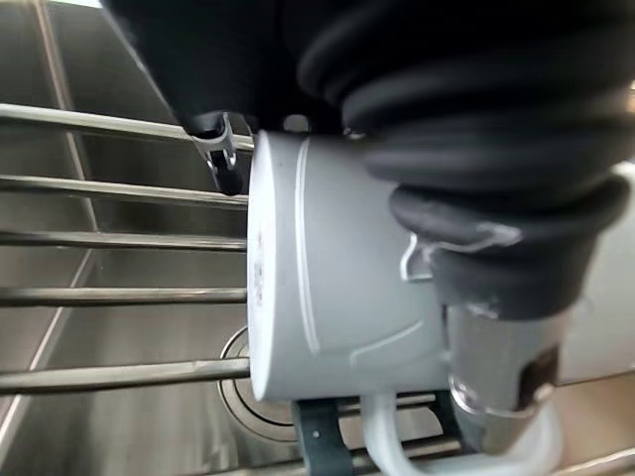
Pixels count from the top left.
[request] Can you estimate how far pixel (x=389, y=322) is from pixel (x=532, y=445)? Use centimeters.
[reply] 7.7 cm
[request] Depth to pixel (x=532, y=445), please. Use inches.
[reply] 4.1 in
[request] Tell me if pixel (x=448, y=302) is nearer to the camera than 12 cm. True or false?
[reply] true
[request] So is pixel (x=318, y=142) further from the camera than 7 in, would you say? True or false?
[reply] false
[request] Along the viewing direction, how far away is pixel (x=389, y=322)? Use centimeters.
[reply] 7.4 cm
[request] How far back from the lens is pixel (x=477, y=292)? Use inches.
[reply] 2.3 in
